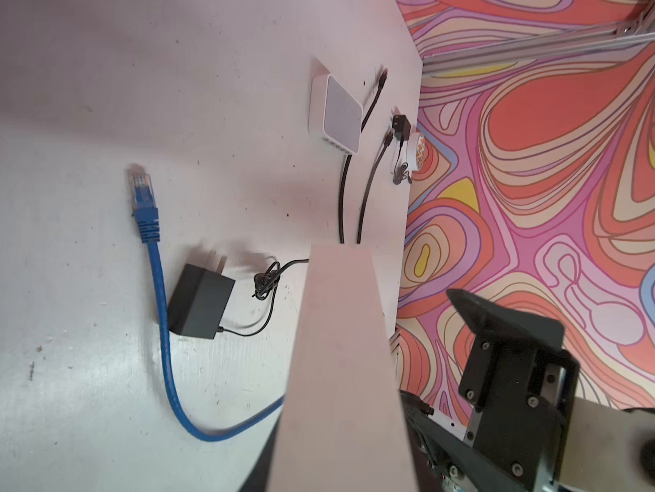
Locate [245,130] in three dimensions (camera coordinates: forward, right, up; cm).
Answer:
(26.2, -7.7, 10.2)

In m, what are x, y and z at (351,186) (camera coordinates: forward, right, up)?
(0.458, 0.040, 0.094)

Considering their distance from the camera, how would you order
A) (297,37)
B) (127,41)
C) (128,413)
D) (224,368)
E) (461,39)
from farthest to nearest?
(461,39), (297,37), (224,368), (128,413), (127,41)

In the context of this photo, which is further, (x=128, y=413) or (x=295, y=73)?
(x=295, y=73)

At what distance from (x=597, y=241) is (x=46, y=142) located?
0.885 metres

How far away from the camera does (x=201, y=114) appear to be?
22.4 cm

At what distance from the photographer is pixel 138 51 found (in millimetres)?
183

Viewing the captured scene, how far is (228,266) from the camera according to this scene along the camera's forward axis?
26.6cm

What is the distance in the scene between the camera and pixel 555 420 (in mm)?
160

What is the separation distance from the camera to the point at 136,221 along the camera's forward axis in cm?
19.2

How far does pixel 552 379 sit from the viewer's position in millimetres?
186

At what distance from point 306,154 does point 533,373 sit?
30.1 centimetres

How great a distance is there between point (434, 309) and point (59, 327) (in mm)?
794

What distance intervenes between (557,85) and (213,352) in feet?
2.871

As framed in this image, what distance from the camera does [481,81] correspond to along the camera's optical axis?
0.711m

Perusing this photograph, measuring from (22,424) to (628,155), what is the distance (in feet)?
3.149

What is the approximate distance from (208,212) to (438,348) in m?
0.765

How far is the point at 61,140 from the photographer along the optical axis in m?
0.158

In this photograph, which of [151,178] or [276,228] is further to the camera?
[276,228]

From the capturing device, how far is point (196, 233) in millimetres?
235

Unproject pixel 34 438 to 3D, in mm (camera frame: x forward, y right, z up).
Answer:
(167, -169, -103)

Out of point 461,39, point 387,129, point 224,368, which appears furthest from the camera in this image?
point 461,39
